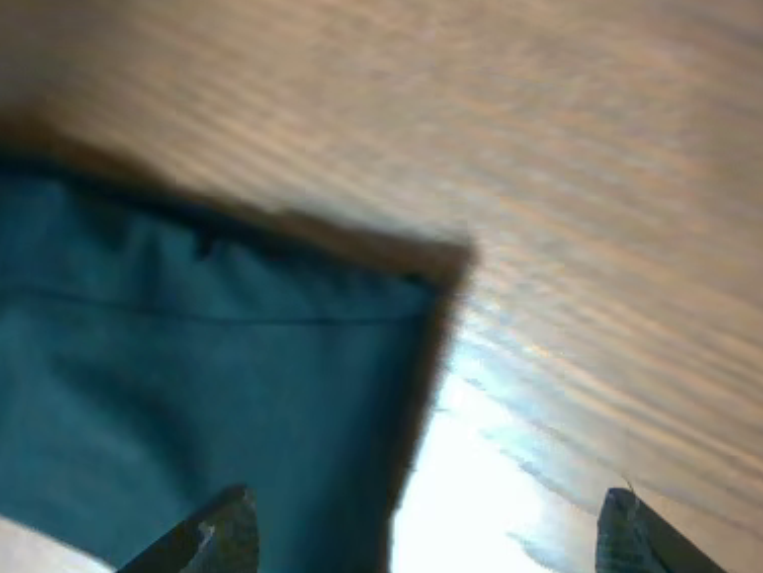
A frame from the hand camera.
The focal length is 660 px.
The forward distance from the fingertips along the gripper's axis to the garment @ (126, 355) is 145 mm.
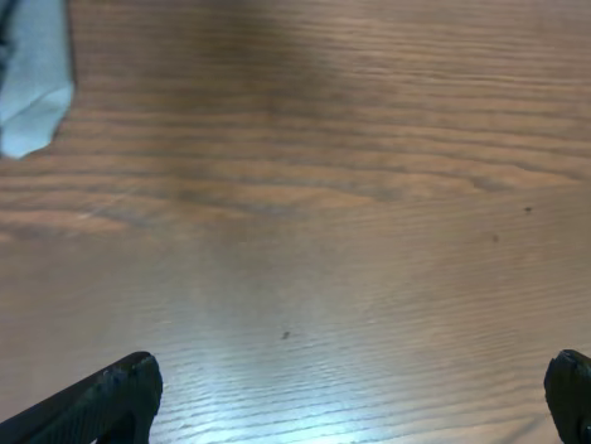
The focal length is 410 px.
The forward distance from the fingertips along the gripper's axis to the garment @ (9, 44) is 172 mm.
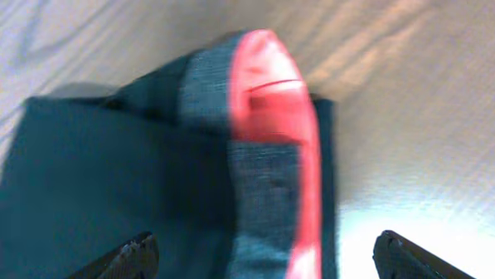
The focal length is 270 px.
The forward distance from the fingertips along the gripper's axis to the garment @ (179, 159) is 80 mm.
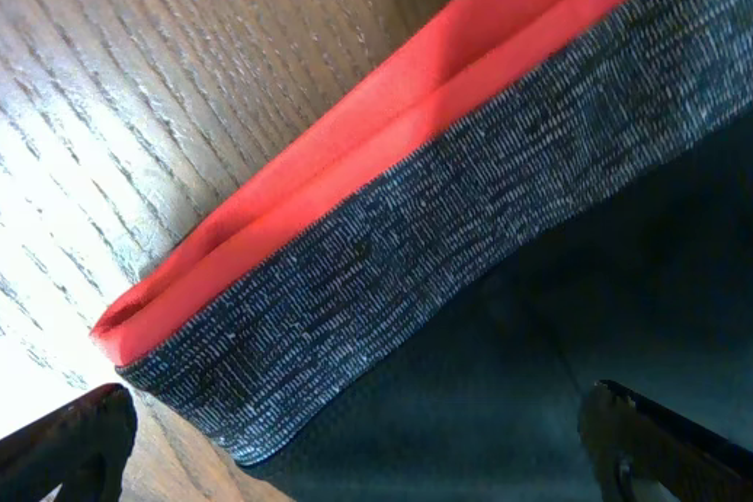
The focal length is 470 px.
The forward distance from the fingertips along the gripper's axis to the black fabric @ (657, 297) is 46 mm.
